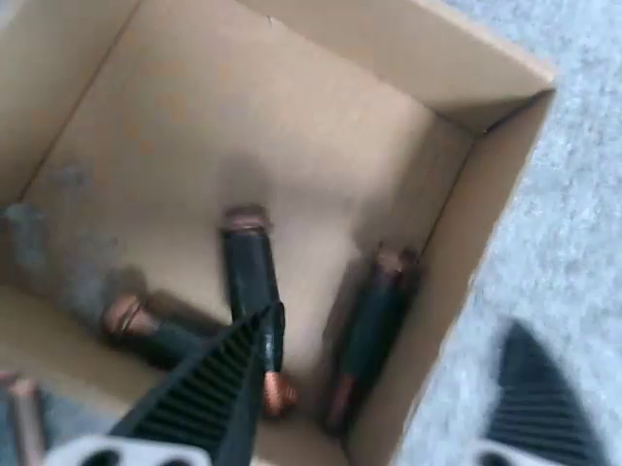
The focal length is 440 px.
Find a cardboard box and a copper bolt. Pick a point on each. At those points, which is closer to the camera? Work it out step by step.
Cardboard box: pixel (376, 120), depth: about 18.9 cm
Copper bolt: pixel (279, 393), depth: about 16.4 cm
Depths: 16.4 < 18.9
Closer to the camera: copper bolt
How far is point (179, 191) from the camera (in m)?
0.18
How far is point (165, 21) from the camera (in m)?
0.18
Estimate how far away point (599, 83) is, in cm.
20.6
